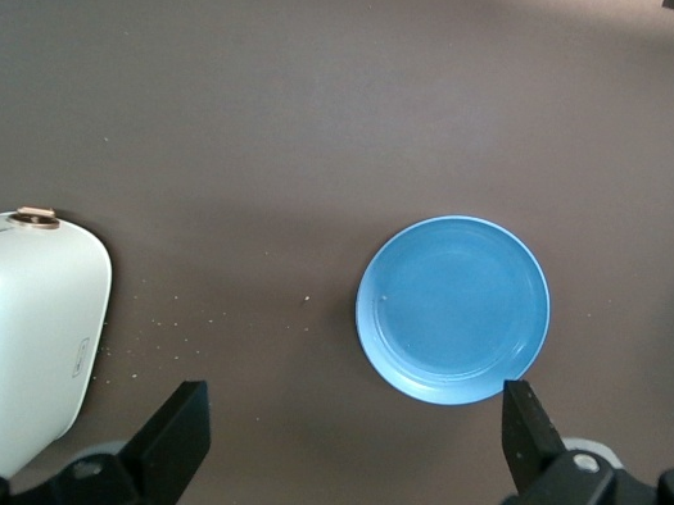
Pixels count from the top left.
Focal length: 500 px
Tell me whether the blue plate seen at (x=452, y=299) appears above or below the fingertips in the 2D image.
Above
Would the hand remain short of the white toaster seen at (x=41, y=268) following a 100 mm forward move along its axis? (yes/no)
Yes
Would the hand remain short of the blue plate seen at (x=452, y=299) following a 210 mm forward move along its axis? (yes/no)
Yes
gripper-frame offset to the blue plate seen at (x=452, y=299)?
7.6 cm to the right / 7.2 cm down / 35.8 cm forward
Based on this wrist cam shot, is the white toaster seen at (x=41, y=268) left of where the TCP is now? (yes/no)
Yes
